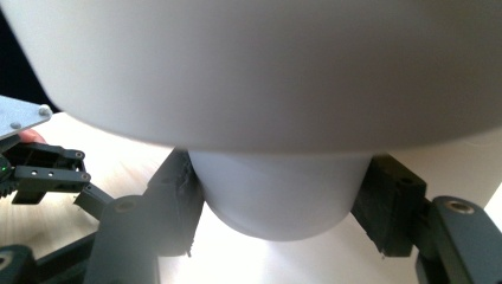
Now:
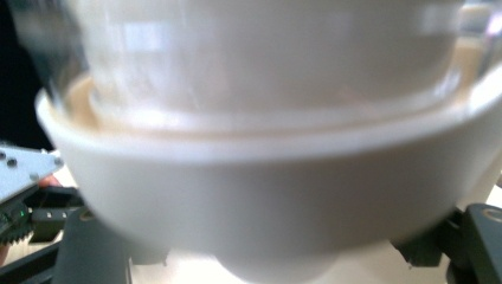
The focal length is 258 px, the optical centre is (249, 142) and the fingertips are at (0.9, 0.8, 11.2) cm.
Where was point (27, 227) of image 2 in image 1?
[10, 184]
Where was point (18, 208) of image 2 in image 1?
[2, 162]
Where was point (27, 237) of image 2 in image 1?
[10, 195]
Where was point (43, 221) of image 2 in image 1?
[27, 179]
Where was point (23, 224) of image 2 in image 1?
[4, 179]
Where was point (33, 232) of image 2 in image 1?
[17, 191]
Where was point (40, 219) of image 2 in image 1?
[24, 176]
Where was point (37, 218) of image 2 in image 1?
[20, 175]
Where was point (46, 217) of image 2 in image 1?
[31, 174]
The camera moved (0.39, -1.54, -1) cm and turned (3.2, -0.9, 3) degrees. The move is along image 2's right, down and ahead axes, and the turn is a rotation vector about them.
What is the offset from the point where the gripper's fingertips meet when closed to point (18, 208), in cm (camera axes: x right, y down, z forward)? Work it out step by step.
In image 1: (2, 162)
Lens distortion: small
With the camera's turn undone = (2, 162) rotated by (-3.2, 0.9, -3) degrees = (10, 189)
Disparity in y = 189 - 208 = -19 px
Pixels from centre = 189 - 142 = 47 px
Depth = (focal length * move down - pixels from centre * move ahead) / disparity = (258 * (-1.54) - 47 * (-1)) / (-19) = (-397.32 - (-47)) / (-19) = -350.32 / (-19) = 18.4 cm
Right of the camera ~ -16.7 cm
Down from the camera ~ 4.8 cm
Offset = (right, down, depth) - fingertips = (-16.7, 4.8, 18.4) - (0.9, 0.8, 11.2) = (-17.6, 4.0, 7.2) cm
If I closed now, would that point be between the fingertips? no
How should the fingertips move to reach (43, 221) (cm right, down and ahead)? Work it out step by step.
In image 1: (27, 179)
Lens distortion: small, but there's too little parallax to triangulate reliably
Depth by eye ~ 19.1 cm
Right of the camera ~ -15.5 cm
Down from the camera ~ 5.9 cm
Offset = (right, down, depth) - fingertips = (-15.5, 5.9, 19.1) - (0.9, 0.8, 11.2) = (-16.4, 5.1, 7.9) cm
If I closed now, would that point be between the fingertips? no
